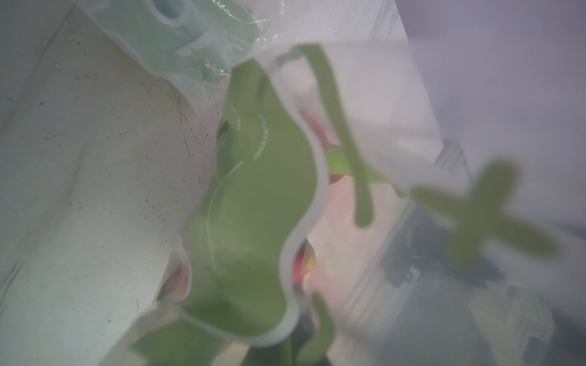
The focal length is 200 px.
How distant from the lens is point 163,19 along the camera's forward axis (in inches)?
8.53

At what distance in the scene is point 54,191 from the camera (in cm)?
17.7

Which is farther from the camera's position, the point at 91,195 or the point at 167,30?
the point at 167,30

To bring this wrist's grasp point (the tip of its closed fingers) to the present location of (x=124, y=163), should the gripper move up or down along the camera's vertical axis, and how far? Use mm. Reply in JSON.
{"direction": "up", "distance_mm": 66}

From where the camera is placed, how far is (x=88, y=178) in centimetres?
18.8

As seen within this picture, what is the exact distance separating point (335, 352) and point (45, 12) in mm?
517

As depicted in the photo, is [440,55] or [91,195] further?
[440,55]

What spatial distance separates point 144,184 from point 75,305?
113 millimetres

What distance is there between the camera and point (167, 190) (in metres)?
0.219

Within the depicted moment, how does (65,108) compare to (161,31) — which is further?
(161,31)

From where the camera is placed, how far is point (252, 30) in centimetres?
26.6

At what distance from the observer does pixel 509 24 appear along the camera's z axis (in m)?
0.381

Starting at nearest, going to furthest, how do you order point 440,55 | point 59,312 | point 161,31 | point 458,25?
point 59,312, point 161,31, point 458,25, point 440,55

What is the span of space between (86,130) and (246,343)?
8.98 inches

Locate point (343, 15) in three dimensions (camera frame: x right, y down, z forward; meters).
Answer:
(0.094, -0.262, 0.348)

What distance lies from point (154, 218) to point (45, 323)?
10.9 centimetres

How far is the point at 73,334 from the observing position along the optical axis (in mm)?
182

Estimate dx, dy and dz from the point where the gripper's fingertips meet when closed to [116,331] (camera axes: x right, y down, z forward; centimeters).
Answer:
(-16.4, 8.5, 10.2)

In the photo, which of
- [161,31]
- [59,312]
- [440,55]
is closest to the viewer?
[59,312]

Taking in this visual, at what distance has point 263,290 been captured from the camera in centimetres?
7.8

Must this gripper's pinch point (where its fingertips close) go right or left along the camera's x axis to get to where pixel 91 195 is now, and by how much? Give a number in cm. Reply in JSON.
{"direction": "left", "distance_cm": 18.0}

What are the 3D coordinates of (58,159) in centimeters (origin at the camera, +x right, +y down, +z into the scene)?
(-19.9, -1.7, 17.8)

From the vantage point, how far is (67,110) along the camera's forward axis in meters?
0.181

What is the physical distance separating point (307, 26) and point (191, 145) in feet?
0.789

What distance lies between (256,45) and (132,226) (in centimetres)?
24.4

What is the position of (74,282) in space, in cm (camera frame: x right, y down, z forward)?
(-19.0, 8.5, 18.3)

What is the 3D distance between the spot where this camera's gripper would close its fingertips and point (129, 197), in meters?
0.192
